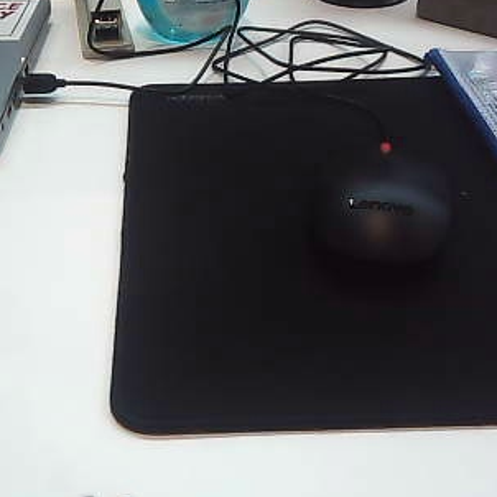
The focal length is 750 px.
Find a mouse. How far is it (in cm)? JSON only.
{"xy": [384, 201], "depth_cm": 32.3}
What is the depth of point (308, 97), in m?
0.469
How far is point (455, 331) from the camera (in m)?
0.295
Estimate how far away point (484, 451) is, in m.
0.253
